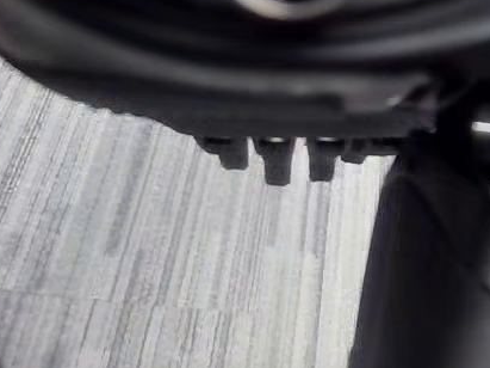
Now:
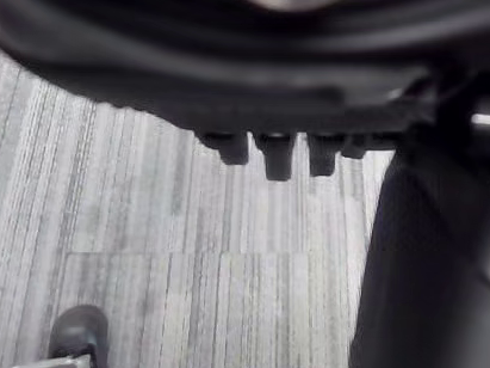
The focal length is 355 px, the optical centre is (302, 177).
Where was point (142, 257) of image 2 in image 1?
[60, 301]
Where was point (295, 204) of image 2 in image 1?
[248, 255]
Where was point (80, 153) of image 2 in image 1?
[12, 169]
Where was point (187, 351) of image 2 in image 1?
out of view
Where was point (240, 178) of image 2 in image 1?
[192, 219]
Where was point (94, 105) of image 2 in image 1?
[41, 118]
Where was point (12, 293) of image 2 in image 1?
out of view
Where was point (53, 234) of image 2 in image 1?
out of view
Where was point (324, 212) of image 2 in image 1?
[279, 270]
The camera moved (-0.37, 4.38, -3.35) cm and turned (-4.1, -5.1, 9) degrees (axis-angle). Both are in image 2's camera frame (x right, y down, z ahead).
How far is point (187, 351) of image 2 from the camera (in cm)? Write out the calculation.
Same point in image 1: out of view, so can't triangulate
Depth ≈ 48.0 cm
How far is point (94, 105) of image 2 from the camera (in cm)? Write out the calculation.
Same point in image 1: (41, 118)
Lens distortion: small
Corrected for the turn = (41, 118) rotated by (4.1, 5.1, -9) degrees = (77, 133)
Shift in y = 133 − 105 = 28 px
Pixels from centre = 133 − 177 = -44 px
Depth = (focal length × move down − pixels from centre × move ahead) / shift = (355 × 4.38 − (-44) × (-3.35)) / 28 = (1554.9 − 147.4) / 28 = 1407.5 / 28 = 50.3 cm
